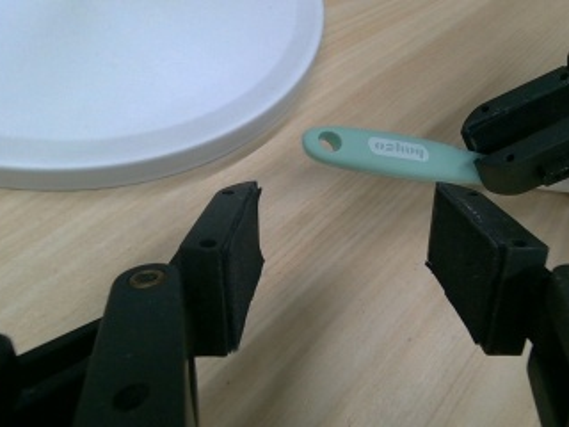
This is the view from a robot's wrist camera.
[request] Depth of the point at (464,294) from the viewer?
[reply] 0.083 metres.
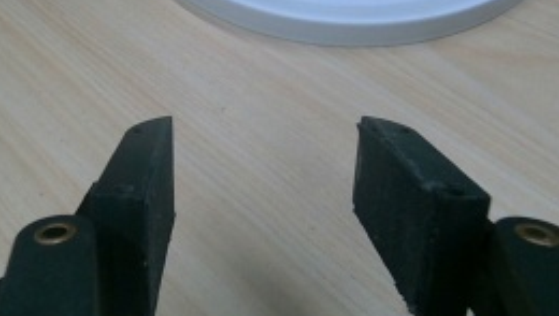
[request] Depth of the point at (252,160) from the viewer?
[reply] 0.164 metres.
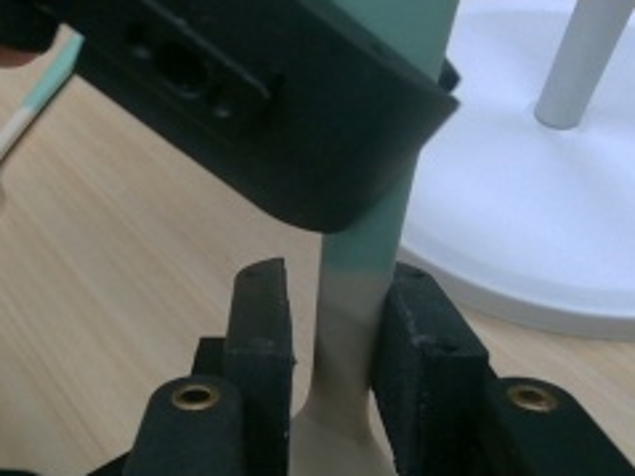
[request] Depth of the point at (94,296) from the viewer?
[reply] 0.205 metres.
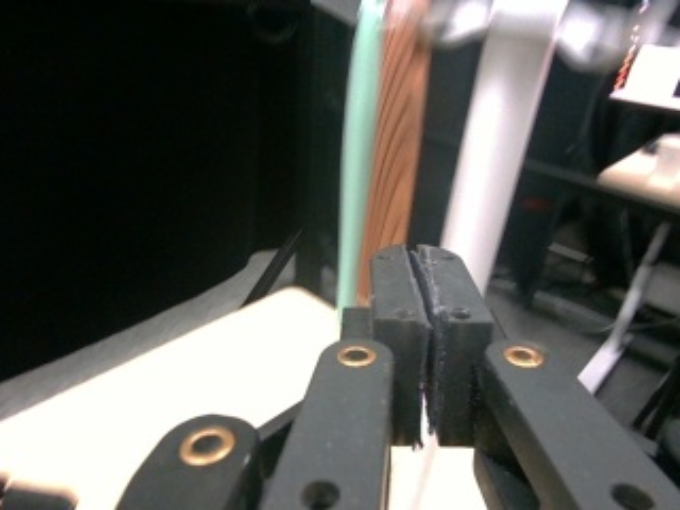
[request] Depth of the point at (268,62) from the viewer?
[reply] 1.516 metres.
